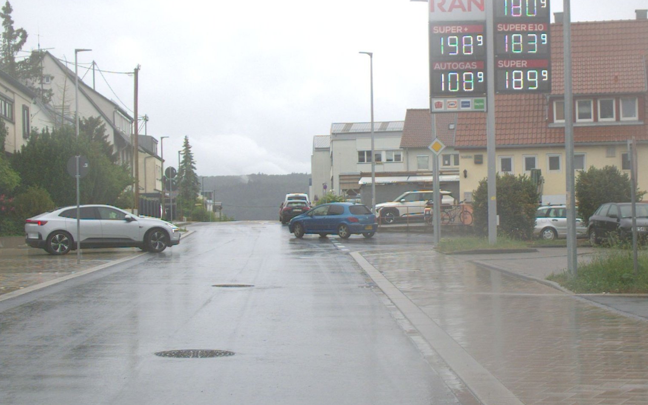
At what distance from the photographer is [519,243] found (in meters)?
40.0

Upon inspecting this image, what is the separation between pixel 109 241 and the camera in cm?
4533

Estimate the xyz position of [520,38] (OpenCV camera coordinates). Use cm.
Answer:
(552, -458, 4115)

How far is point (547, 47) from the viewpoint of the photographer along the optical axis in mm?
41191

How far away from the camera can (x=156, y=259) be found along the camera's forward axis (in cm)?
4553

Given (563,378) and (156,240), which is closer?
(563,378)

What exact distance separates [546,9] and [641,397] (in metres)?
31.1

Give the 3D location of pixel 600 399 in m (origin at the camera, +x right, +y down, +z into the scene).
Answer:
(2.10, 1.48, 11.06)

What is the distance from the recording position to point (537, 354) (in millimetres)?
14544

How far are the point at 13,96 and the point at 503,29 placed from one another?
2112 cm

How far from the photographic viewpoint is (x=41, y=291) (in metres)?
24.4

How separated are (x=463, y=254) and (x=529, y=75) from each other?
6.22 meters

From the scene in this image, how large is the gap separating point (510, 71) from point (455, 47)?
65.5 inches

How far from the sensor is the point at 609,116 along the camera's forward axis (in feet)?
213

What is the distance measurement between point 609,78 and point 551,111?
2.94 metres

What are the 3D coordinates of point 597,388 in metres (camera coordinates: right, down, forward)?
(2.19, 1.48, 11.66)

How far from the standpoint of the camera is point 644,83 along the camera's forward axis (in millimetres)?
64820

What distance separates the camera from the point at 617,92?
213 feet

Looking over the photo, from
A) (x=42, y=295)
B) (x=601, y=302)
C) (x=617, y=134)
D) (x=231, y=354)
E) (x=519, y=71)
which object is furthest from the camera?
(x=617, y=134)

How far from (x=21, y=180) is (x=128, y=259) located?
17.8 m

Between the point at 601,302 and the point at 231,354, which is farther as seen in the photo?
the point at 601,302

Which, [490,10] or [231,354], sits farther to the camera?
[490,10]

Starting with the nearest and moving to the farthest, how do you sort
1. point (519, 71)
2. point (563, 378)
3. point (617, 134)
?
1. point (563, 378)
2. point (519, 71)
3. point (617, 134)
